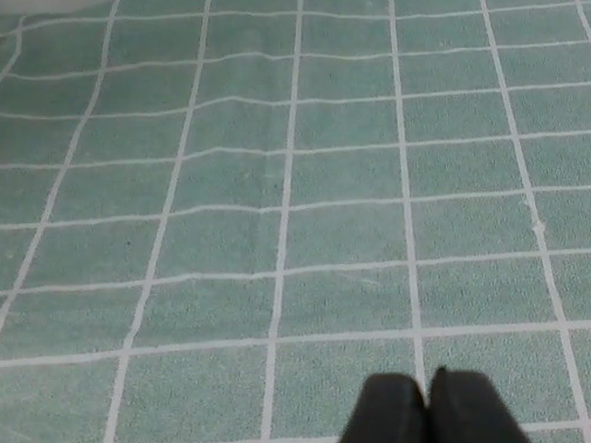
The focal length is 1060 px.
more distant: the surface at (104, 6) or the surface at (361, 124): The surface at (104, 6).
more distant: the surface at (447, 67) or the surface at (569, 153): The surface at (447, 67).
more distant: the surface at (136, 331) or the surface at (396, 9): The surface at (396, 9).
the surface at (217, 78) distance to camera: 49.2cm.
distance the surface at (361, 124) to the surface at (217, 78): 7.9cm.
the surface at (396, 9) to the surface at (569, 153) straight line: 15.0cm.
